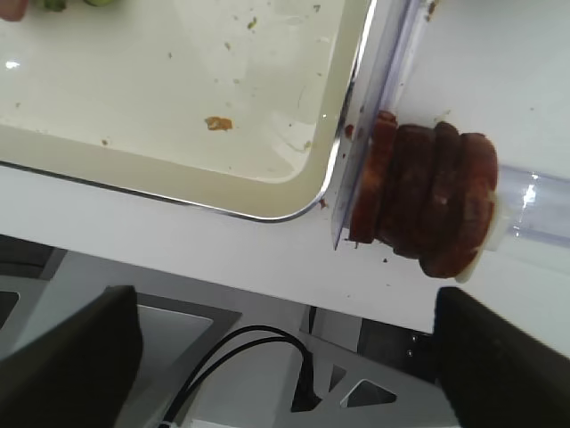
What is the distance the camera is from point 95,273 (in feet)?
1.68

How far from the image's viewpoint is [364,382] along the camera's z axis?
35.6 centimetres

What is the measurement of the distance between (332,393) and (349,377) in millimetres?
21

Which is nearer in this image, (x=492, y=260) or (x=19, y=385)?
(x=19, y=385)

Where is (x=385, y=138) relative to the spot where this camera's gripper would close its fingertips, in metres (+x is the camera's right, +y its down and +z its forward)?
(0.037, -0.056, 0.043)

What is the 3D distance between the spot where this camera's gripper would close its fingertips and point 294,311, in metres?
0.41

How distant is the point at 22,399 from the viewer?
69mm

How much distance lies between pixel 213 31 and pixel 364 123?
82 millimetres

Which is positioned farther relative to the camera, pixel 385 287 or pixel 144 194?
pixel 385 287

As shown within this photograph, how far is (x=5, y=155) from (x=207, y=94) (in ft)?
0.33

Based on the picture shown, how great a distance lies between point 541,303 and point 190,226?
20.0 cm

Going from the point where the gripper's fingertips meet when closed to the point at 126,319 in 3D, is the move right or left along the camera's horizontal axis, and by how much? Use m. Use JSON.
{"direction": "left", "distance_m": 0.040}

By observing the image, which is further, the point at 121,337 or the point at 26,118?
the point at 26,118

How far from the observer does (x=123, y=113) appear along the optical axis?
0.716 ft

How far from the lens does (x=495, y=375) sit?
0.09 m

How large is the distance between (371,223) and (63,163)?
15.1 centimetres

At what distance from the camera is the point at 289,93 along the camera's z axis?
0.677 feet

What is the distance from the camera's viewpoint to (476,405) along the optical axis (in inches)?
3.76

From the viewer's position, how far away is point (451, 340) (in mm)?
107

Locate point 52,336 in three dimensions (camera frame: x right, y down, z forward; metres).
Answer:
(-0.048, 0.028, 0.090)

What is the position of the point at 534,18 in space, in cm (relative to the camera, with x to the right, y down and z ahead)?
(10.5, -7.8, 18.7)

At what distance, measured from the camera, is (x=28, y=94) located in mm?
219

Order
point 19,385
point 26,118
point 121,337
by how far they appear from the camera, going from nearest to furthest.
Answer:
point 19,385
point 121,337
point 26,118

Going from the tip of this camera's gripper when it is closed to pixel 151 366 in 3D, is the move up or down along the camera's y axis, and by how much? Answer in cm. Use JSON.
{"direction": "down", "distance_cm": 14.0}

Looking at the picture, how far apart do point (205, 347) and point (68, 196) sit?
0.21 m

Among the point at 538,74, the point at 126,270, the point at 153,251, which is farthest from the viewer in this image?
the point at 126,270

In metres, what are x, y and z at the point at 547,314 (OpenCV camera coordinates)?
(0.145, 0.064, 0.245)
